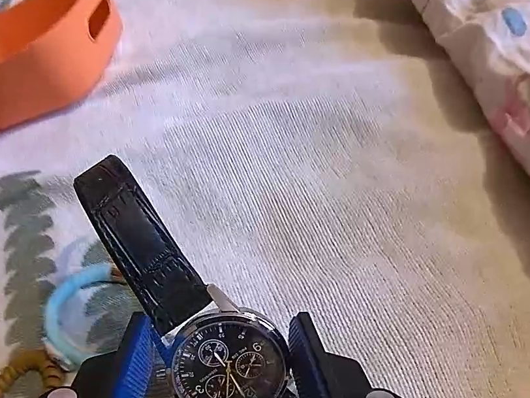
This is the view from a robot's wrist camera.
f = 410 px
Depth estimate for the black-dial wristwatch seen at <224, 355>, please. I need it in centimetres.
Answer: 11.2 cm
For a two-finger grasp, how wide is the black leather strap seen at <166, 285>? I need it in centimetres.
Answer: 2.0 cm
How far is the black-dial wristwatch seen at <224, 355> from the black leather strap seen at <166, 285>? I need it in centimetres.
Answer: 2.8 cm
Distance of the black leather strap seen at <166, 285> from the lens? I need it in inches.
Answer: 4.8 in
